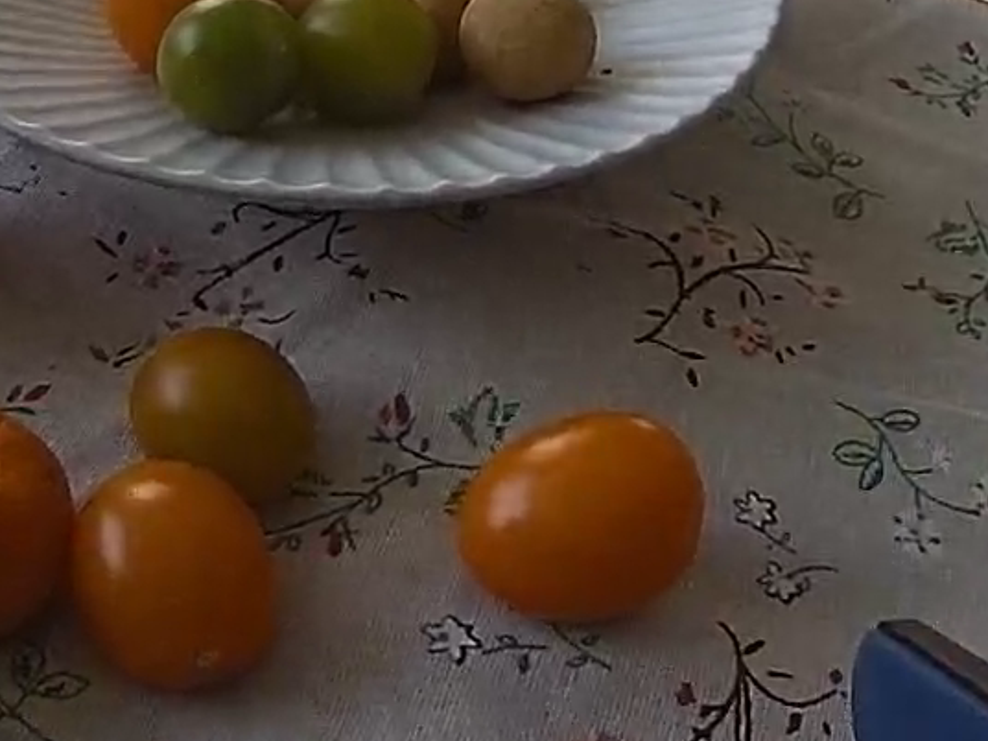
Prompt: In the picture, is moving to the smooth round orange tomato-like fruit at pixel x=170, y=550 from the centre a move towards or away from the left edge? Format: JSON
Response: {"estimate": "towards"}

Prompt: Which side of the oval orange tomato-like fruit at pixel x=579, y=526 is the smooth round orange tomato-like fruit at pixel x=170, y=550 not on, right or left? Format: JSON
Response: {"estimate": "right"}

